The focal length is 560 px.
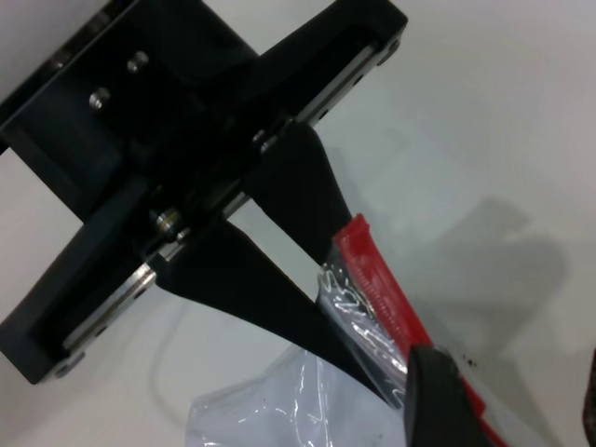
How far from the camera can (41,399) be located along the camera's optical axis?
14.37 inches

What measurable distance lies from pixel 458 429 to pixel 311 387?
0.604 feet

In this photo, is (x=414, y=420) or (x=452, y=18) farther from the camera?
(x=452, y=18)

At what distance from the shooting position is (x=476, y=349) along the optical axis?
9.10 inches

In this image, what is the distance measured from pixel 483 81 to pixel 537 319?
5.29 inches

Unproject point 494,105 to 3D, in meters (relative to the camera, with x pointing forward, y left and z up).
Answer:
(0.285, -0.101, 0.061)

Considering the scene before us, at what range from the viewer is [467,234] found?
25.9cm

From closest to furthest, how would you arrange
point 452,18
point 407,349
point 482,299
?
point 407,349
point 482,299
point 452,18

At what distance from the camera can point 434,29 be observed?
33.7 cm

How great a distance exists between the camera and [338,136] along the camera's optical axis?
1.107 feet

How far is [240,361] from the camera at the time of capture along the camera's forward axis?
0.291m

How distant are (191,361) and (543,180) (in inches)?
7.84

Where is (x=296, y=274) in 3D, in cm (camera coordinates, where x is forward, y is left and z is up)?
(30.6, -0.2, -2.5)

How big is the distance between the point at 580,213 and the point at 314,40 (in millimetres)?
153

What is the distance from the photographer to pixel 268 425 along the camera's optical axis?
267 mm

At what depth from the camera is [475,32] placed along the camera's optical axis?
1.046 feet

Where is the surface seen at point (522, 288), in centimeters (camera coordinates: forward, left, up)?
(23.3, -9.4, -2.5)

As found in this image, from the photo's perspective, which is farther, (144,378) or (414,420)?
(144,378)

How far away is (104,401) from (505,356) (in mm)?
226

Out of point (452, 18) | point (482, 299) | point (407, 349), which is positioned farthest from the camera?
point (452, 18)

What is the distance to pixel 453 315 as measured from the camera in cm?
24.4

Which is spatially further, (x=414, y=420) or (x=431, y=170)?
(x=431, y=170)
